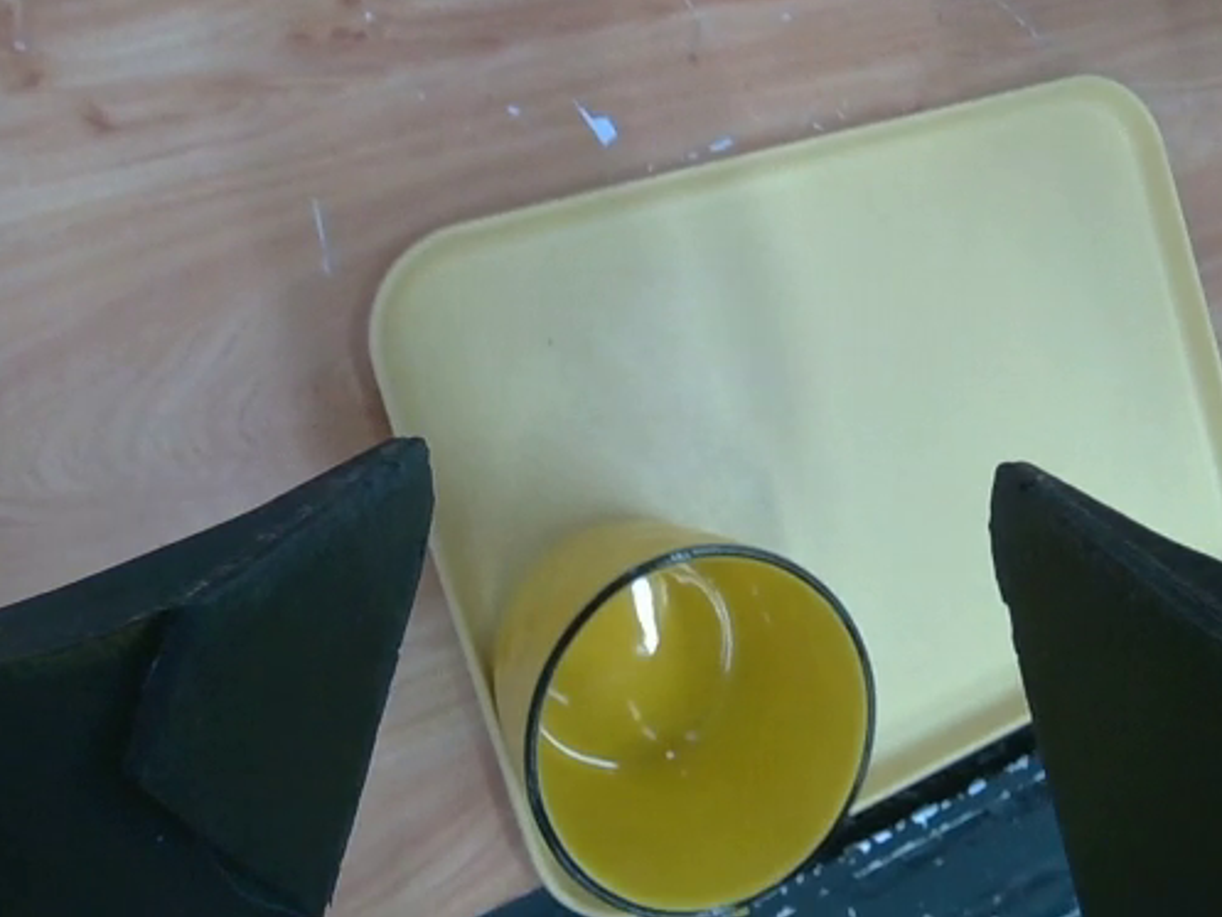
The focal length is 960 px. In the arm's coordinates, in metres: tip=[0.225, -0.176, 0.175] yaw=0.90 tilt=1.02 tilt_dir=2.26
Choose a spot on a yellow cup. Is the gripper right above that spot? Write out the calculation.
Yellow cup: pixel (687, 696)
Going straight down, the gripper lands at: (540, 464)
Offset right in the picture ≈ 0.048 m
Offset up in the picture ≈ -0.072 m
Picture right, in the arm's axes = (cos(yaw), sin(yaw)) = (cos(0.90), sin(0.90)) = (0.622, 0.783)
Picture up, in the arm's axes = (-sin(yaw), cos(yaw)) = (-0.783, 0.622)
Move = offset right · picture right + offset up · picture up = 0.048 · (0.622, 0.783) + (-0.072) · (-0.783, 0.622) = (0.086, -0.007) m
Target = tip + move = (0.225, -0.176) + (0.086, -0.007) = (0.311, -0.183) m
Length of the move = √(0.086² + (-0.007)²) = 0.086 m
Lined up (within 0.02 m)? 0.086 ≥ 0.02, so no
